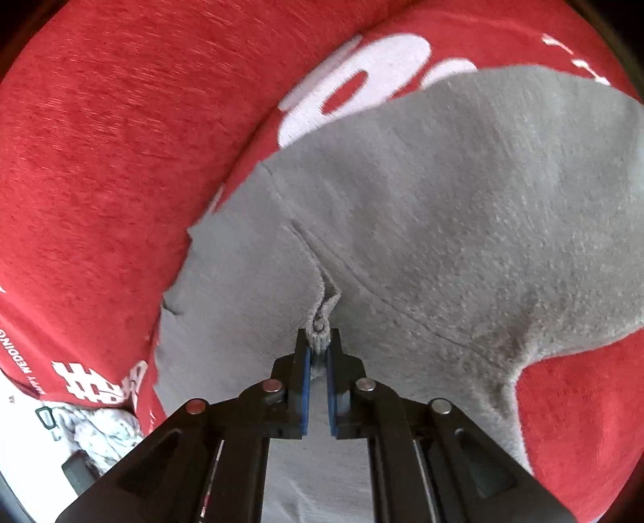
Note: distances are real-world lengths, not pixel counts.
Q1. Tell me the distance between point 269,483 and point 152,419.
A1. 46.6cm

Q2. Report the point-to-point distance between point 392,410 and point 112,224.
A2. 21.7cm

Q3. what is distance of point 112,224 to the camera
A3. 14.4cm

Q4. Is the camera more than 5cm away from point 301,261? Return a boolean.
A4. true

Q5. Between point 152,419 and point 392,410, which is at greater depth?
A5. point 152,419

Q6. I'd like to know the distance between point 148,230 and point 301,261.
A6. 14.9cm

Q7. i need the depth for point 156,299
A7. 27.1cm

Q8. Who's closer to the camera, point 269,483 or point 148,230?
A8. point 269,483

